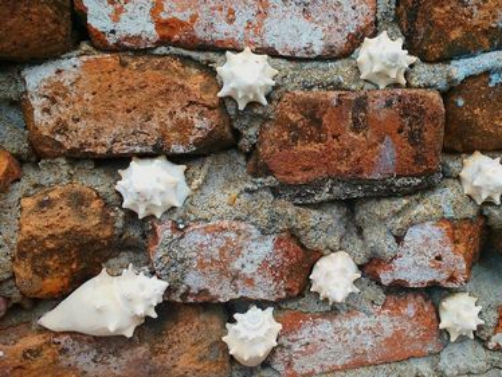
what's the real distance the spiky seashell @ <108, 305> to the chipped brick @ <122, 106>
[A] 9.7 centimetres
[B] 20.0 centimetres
[B] 20.0 centimetres

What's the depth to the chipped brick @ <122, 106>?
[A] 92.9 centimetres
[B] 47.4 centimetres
[A] 92.9 centimetres

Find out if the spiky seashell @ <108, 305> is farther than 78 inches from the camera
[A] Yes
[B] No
[B] No

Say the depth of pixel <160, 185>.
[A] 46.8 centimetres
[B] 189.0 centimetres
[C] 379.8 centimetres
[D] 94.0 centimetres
[D] 94.0 centimetres

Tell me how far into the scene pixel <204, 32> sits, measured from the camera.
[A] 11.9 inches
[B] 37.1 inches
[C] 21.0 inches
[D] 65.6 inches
[B] 37.1 inches

